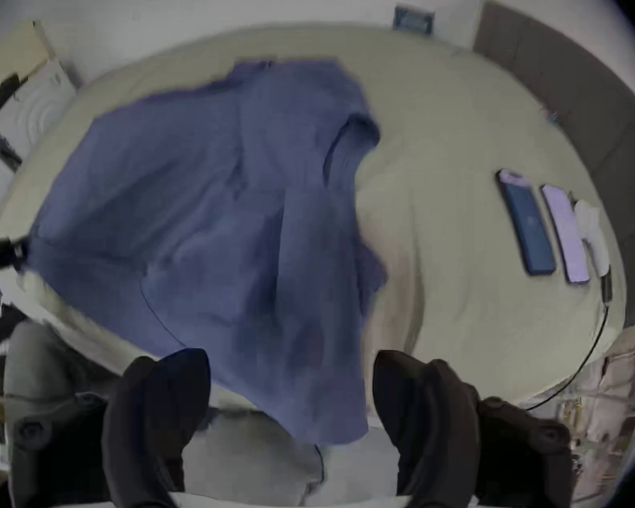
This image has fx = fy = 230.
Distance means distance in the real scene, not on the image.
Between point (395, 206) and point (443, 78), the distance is 0.410m.
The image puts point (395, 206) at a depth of 0.217m.
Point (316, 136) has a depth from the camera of 0.237m.
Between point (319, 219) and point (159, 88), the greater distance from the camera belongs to point (159, 88).
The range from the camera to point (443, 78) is 0.348m.
